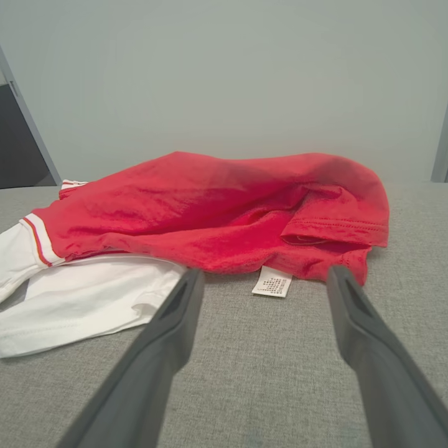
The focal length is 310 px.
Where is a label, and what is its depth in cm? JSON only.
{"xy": [274, 282], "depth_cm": 23.8}
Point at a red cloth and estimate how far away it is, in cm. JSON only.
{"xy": [287, 213], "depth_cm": 28.2}
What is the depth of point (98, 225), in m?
0.290
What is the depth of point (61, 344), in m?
0.204
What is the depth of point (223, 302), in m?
0.226
